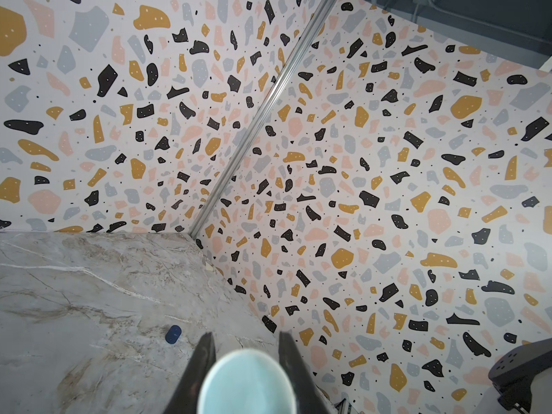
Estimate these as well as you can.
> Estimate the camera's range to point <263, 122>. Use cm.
85.7 centimetres
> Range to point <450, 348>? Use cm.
63.0 centimetres
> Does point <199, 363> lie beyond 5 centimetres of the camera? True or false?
true
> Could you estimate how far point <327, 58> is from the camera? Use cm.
80.2 centimetres
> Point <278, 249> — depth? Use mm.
805 millimetres
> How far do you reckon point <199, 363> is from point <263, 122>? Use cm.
85.2 centimetres
